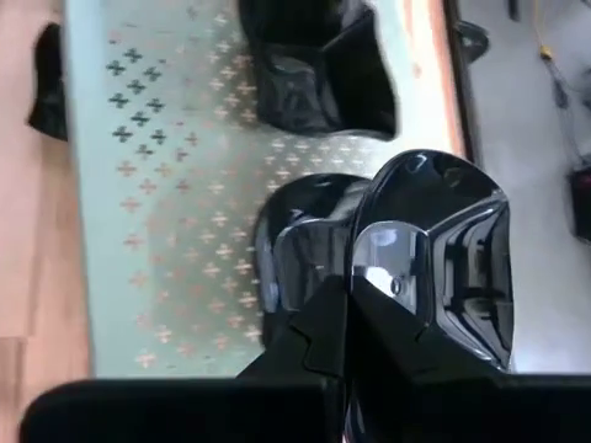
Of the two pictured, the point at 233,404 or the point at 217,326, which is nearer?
the point at 233,404

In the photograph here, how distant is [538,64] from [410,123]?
2983mm

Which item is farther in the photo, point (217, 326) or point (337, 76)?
point (337, 76)

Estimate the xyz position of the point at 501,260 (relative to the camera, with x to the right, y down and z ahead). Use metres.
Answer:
(0.070, 0.013, 0.132)

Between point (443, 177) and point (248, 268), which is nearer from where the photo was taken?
point (443, 177)

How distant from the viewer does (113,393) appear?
35 mm

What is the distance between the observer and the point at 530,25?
2.868 meters

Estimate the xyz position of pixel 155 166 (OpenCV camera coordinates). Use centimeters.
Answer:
(-6.3, -2.5, 18.2)

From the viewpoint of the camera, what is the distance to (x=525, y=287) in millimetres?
2168

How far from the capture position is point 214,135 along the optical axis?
0.200 metres

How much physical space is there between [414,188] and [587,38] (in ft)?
14.650

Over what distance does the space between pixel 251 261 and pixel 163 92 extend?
0.298 feet

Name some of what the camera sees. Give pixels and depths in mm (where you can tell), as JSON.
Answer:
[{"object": "resting plate", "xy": [293, 266]}, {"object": "held plate", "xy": [434, 251], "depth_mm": 128}]

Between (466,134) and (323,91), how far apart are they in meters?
0.420

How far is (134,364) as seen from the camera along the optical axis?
160mm

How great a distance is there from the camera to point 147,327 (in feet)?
0.542

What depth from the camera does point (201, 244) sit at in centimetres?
18.5

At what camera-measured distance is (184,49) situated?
0.202 metres
